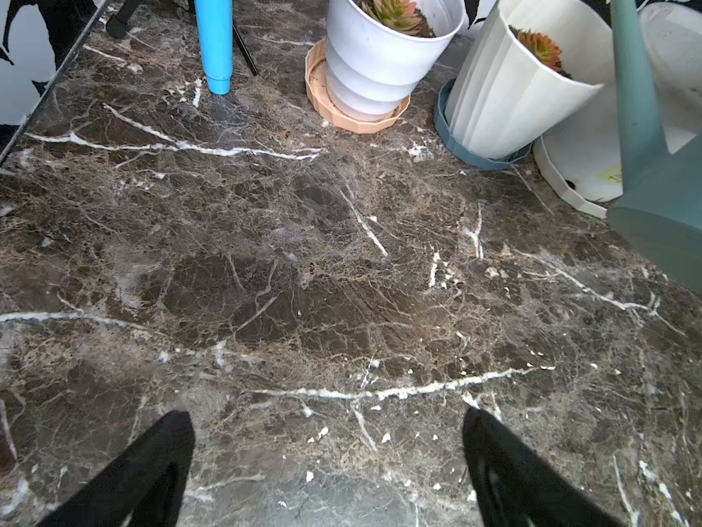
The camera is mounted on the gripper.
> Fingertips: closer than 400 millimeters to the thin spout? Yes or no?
Yes
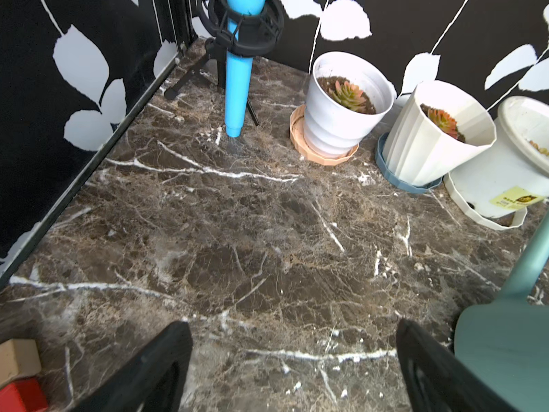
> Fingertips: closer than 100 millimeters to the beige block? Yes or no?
No
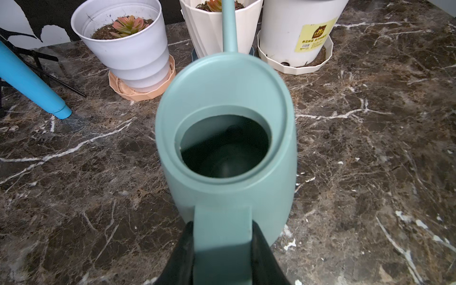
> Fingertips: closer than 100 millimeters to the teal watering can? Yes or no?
Yes
